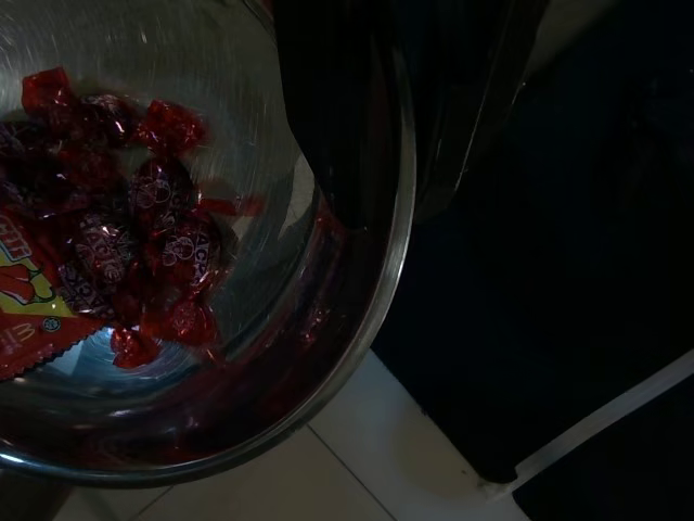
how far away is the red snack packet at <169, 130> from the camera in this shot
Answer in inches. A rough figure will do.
About 5in.
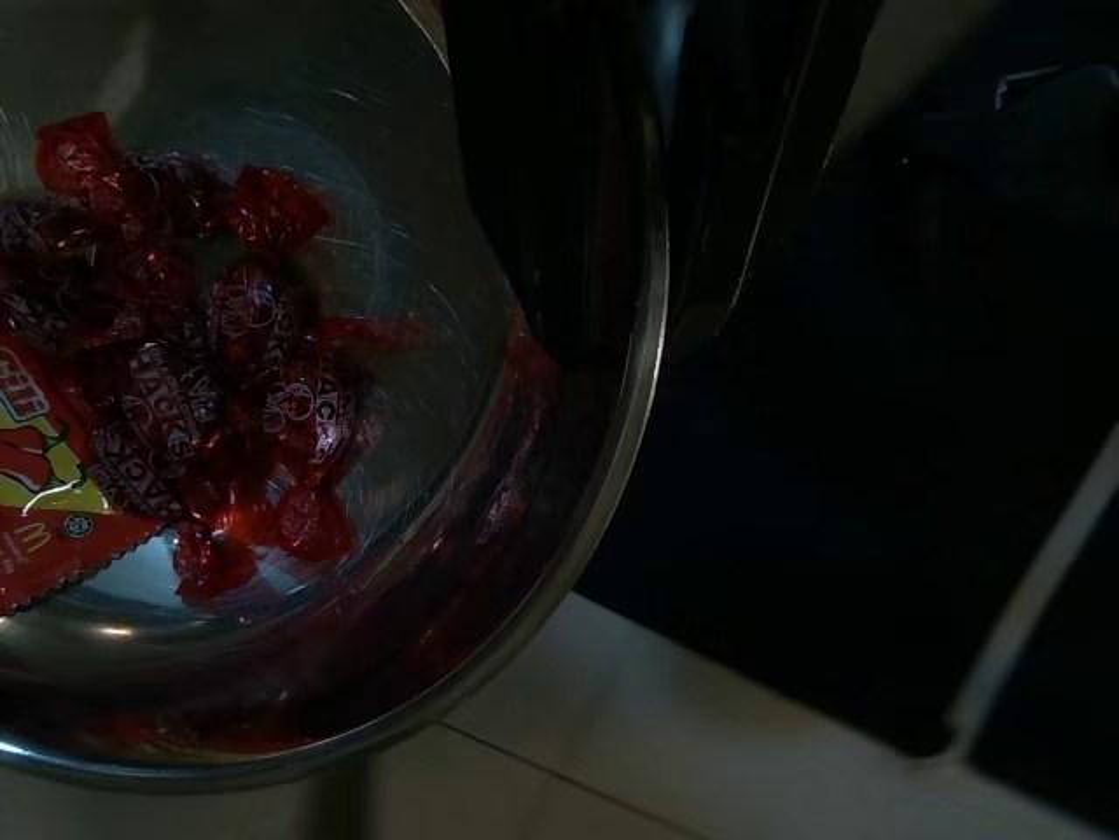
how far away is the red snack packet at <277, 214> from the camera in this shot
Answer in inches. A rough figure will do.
About 6in.
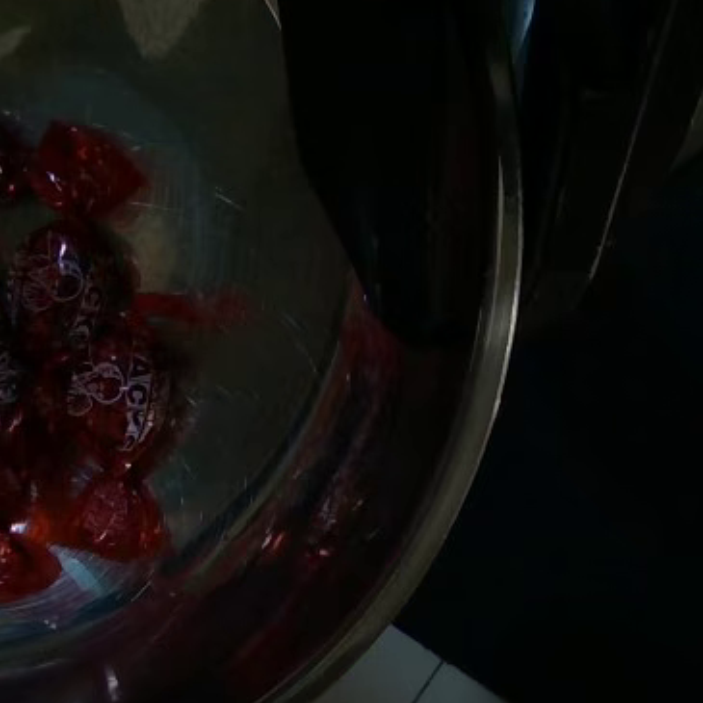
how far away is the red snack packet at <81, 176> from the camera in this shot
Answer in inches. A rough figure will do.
About 5in.
